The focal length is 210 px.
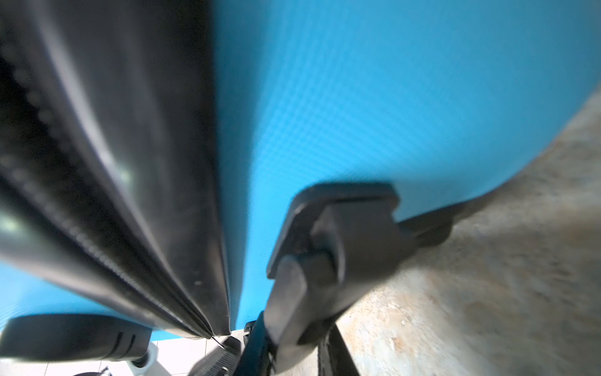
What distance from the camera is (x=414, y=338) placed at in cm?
10.2

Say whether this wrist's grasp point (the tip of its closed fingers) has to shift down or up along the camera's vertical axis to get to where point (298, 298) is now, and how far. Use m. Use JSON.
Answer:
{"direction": "up", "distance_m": 0.029}

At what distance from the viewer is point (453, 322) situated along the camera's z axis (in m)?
0.084

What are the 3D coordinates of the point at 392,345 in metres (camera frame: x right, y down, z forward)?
(0.057, 0.075, 0.116)

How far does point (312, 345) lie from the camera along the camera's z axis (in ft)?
0.228

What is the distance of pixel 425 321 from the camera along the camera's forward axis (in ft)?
0.316

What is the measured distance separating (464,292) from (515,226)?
2.9cm

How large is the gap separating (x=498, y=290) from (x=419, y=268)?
3.2 centimetres

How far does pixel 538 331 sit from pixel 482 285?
0.016m

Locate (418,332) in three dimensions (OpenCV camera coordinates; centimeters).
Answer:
(6.1, 5.8, 10.0)

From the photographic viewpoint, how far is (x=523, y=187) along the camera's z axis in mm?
64

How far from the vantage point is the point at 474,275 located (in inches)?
3.04

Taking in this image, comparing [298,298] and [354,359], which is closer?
[298,298]

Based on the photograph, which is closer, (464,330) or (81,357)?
(464,330)

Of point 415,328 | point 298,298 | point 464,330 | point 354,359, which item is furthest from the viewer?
point 354,359

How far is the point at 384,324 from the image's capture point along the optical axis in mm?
123

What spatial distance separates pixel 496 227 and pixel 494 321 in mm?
30

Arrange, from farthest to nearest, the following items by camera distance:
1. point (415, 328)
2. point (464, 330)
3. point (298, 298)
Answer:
point (415, 328) → point (464, 330) → point (298, 298)

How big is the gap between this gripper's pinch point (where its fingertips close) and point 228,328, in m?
0.039

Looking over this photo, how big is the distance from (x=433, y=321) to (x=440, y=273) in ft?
0.068

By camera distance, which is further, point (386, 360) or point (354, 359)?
point (354, 359)

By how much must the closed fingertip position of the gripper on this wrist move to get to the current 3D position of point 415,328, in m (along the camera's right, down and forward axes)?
(0.062, 0.007, 0.007)

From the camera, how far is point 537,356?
0.198ft

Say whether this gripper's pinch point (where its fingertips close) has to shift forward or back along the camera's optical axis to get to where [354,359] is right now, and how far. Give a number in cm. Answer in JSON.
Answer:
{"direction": "forward", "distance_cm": 5.9}

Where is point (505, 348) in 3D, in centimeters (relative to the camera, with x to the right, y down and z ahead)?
(6.9, 4.4, 6.7)

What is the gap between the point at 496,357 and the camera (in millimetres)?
70
